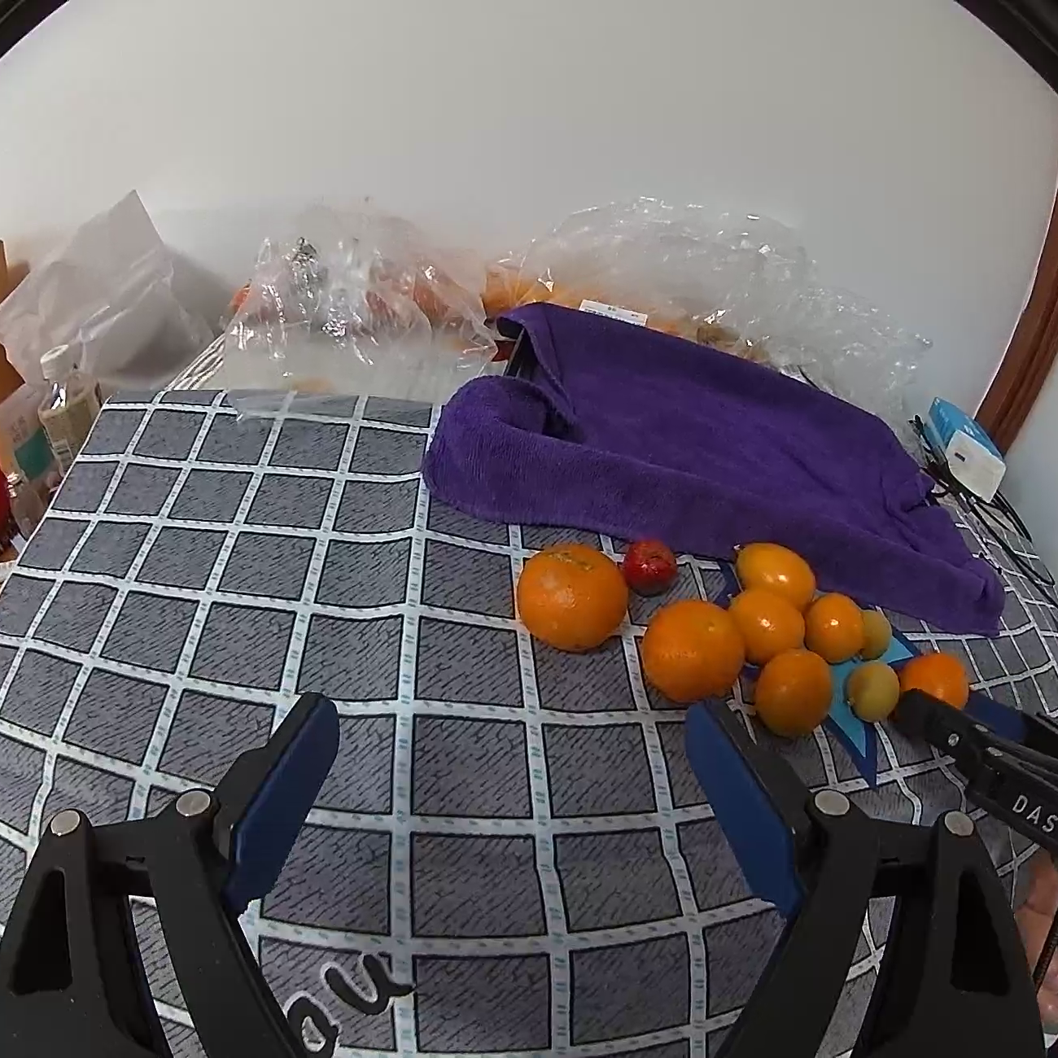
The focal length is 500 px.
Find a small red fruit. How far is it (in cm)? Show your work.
Pixel: (649, 563)
Edges: (649, 540), (649, 595)
Span in pixels = 595 - 540 = 55 px
Real span ≈ 2.3 cm
Distance = focal length * real span / span in pixels = 500 * 2.3 / 55 = 20.9 cm
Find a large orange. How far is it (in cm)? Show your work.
Pixel: (571, 596)
Edges: (521, 571), (621, 621)
Span in pixels = sqrt((621 - 521)^2 + (621 - 571)^2) = 112 px
Real span ≈ 4.0 cm
Distance = focal length * real span / span in pixels = 500 * 4.0 / 112 = 17.9 cm
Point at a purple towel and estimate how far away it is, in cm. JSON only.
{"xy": [635, 431], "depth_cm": 29.2}
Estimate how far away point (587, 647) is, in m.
0.178
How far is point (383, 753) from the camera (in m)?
0.146
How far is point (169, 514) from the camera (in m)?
0.194
